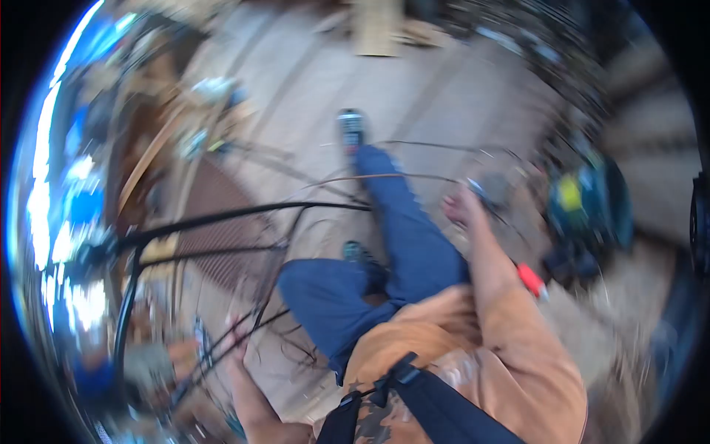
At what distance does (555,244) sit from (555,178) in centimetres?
34.0

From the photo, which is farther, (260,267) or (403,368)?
(260,267)

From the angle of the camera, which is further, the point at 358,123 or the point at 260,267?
the point at 358,123

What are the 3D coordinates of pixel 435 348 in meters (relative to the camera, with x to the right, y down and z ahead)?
(0.116, 0.188, 0.311)

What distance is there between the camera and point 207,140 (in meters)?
0.859

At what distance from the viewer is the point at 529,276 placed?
1.999ft

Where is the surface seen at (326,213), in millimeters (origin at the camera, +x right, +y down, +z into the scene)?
(-145, -65, 936)

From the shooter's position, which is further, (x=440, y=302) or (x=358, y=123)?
(x=358, y=123)

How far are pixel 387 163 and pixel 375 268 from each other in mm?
355

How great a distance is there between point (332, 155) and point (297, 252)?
468 millimetres

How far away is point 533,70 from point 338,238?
113.6 centimetres

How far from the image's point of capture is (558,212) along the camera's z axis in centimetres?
62.0

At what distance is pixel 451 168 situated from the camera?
2.487 ft

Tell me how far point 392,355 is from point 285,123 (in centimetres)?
103.5

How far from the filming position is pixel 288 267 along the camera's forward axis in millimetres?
507

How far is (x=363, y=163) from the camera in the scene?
732mm

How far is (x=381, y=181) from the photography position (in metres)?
0.618

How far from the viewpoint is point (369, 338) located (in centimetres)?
38.2

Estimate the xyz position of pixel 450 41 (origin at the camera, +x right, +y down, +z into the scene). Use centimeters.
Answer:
(37.4, -79.3, 65.7)

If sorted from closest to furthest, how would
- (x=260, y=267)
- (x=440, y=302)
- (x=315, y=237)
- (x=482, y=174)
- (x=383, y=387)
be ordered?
(x=383, y=387) → (x=440, y=302) → (x=260, y=267) → (x=482, y=174) → (x=315, y=237)

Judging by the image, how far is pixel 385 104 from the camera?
774 mm

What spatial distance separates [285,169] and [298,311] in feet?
1.866

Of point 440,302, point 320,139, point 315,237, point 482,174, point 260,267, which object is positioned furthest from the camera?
point 315,237
